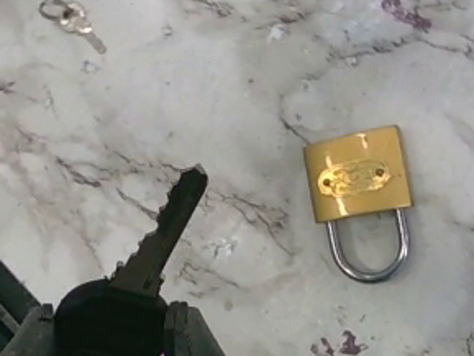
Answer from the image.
Moving the key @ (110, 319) over to the small brass padlock requires a horizontal shift in the frame to the right.
The way the small brass padlock must go, vertically in the frame, to land at the key is down.
Along the camera's depth axis, the small brass padlock relative to the key is farther.
